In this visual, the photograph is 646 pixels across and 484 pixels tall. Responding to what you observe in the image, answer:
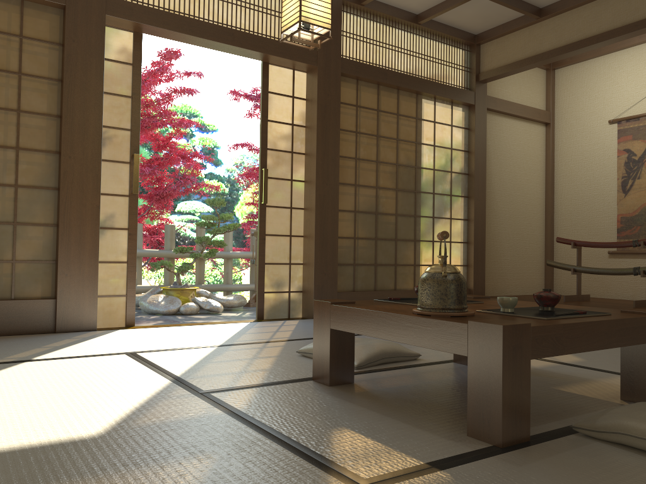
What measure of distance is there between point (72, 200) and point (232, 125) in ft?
25.2

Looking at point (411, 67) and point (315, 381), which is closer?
point (315, 381)

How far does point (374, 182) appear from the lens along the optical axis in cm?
540

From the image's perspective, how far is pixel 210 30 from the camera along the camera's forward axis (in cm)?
438

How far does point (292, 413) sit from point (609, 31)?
463cm

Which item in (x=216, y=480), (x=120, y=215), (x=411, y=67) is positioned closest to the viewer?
(x=216, y=480)

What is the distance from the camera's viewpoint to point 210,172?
434 inches

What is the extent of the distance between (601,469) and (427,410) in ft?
2.09

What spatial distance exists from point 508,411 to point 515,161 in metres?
5.42

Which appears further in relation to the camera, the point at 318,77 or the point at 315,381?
the point at 318,77

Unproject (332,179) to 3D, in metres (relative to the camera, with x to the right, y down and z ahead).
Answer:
(0.08, -0.56, 5.01)

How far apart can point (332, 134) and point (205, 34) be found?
1.37 meters

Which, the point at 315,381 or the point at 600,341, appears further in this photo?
the point at 315,381

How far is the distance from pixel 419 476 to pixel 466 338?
0.48 metres

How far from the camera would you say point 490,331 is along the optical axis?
1.64 meters

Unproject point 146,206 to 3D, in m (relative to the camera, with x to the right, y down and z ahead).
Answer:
(-2.47, -0.50, 7.84)

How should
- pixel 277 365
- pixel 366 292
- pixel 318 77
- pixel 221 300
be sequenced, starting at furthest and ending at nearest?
1. pixel 221 300
2. pixel 366 292
3. pixel 318 77
4. pixel 277 365

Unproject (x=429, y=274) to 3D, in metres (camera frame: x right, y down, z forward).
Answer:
(0.37, 0.11, 1.96)

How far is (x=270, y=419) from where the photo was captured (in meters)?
1.84

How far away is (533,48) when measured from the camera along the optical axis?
557cm

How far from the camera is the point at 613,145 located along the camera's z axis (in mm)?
6250

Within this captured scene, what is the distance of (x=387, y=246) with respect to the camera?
5.47 metres

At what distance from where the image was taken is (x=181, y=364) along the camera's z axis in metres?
2.73
